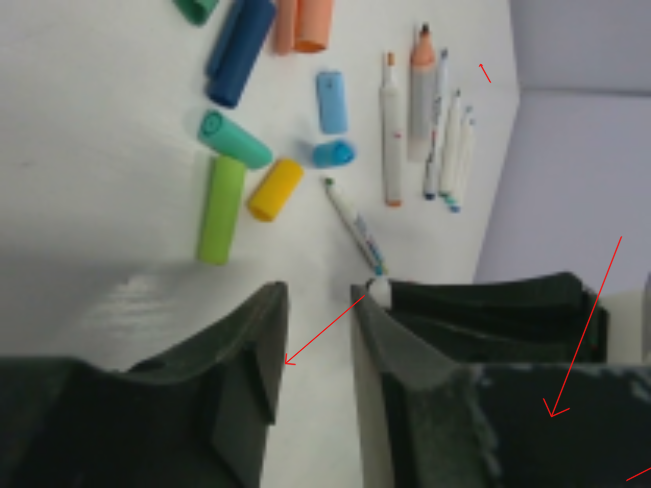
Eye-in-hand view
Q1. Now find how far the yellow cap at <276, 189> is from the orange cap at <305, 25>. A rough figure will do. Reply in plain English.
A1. I'd say 7 centimetres.

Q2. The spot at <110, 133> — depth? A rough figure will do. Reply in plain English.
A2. The depth is 12 centimetres.

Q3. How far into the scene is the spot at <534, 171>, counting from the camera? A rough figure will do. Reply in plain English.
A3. That's 82 centimetres.

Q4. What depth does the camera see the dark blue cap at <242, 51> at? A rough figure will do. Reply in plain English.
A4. The depth is 14 centimetres.

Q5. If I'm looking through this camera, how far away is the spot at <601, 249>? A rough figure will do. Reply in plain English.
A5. Its depth is about 75 centimetres.

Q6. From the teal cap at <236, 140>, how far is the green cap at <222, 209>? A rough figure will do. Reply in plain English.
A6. The distance is about 3 centimetres.

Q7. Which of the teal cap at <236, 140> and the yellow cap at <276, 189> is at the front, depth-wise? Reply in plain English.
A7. Closer: the teal cap

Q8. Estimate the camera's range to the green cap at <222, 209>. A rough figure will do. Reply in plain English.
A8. Depth: 15 centimetres.

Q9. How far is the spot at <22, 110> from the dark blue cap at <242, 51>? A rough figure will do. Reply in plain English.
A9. approx 7 centimetres

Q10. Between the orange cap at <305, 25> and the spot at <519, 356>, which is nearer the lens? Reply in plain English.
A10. The orange cap at <305, 25>, by the look of it.

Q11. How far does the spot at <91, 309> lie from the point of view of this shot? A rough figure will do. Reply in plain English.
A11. The spot at <91, 309> sits about 12 centimetres away.

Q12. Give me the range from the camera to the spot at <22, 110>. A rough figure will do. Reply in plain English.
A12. Maybe 10 centimetres.

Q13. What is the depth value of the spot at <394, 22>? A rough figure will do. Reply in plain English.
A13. 26 centimetres or so.

